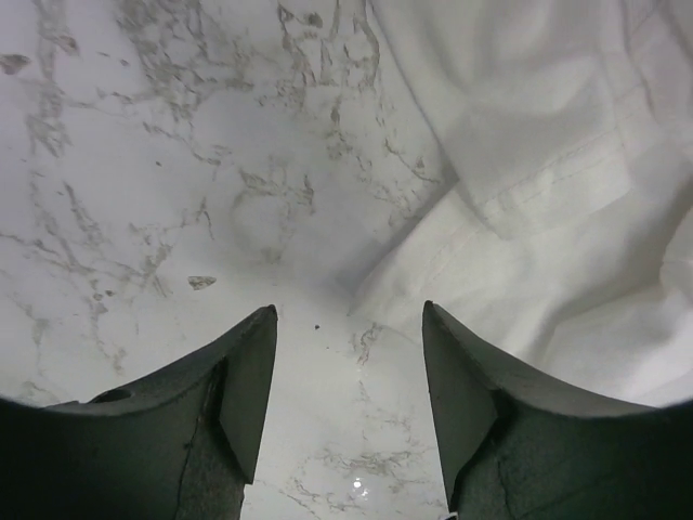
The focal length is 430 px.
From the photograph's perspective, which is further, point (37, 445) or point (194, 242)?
point (194, 242)

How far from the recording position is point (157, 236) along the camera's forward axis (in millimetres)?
157

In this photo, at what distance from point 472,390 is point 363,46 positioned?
10.2 centimetres

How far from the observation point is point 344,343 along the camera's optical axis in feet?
0.613

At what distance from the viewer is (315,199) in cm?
15.2

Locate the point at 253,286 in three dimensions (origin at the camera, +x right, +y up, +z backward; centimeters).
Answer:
(-4.0, -1.0, -17.0)

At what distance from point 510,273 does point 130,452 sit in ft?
0.490

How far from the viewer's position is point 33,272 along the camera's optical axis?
6.44 inches

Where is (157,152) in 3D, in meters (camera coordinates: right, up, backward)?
(-0.065, 0.037, -0.141)

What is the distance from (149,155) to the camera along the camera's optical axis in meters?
0.142

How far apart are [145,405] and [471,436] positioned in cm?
6.5

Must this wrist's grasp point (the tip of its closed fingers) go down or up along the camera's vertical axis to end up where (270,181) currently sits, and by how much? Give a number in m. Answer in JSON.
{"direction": "up", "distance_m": 0.046}

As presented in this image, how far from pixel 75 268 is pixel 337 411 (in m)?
0.131

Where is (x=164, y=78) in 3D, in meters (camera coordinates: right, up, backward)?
(-0.058, 0.056, -0.130)

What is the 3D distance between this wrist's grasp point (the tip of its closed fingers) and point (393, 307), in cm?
3.3

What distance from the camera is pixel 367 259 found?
0.165 metres

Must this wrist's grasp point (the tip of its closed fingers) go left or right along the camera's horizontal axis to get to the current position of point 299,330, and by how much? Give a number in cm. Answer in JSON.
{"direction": "left", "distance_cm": 2.1}

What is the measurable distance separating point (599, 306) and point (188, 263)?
16.8cm

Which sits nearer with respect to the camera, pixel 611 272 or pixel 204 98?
pixel 204 98

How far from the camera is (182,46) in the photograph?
0.410ft

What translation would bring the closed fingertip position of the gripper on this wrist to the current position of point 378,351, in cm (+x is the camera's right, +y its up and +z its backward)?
(1.3, -2.2, -4.0)

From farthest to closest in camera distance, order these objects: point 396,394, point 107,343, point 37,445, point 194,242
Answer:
1. point 396,394
2. point 107,343
3. point 194,242
4. point 37,445

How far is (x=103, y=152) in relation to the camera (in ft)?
0.462

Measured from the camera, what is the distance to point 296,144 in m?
0.141

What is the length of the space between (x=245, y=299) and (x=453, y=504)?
10.6 cm

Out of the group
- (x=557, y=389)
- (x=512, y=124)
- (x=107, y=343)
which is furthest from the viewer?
(x=107, y=343)
